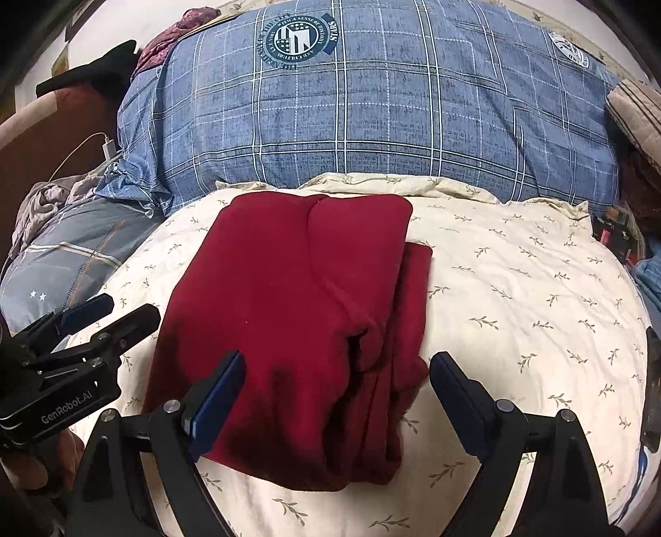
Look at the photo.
**At which pixel can you see any garment, and how far away, in inches?**
(298,314), 5.9 in

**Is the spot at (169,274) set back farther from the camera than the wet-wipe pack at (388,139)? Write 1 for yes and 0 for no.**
not visible

**How far away from the viewer does the spot at (382,163) sit, in inches?**
14.5

